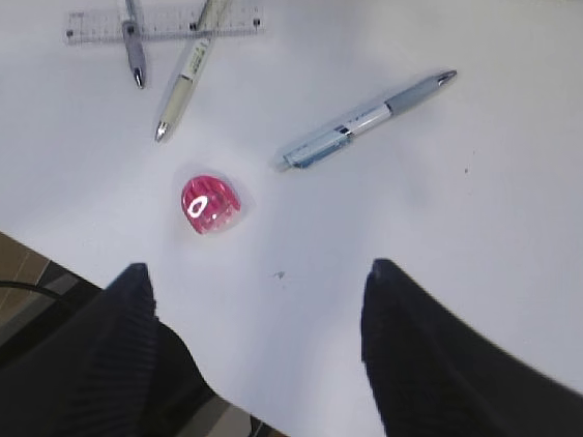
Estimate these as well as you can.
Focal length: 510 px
After mirroring the image left-to-right, is the ruler at column 165, row 22 on the left or right side?
1) right 2) left
1
If this photo were rotated 180 degrees, which would then sit nearer the bottom edge, the ruler at column 165, row 22 or the pink sharpener at column 210, row 203?
1) the pink sharpener 2) the ruler
2
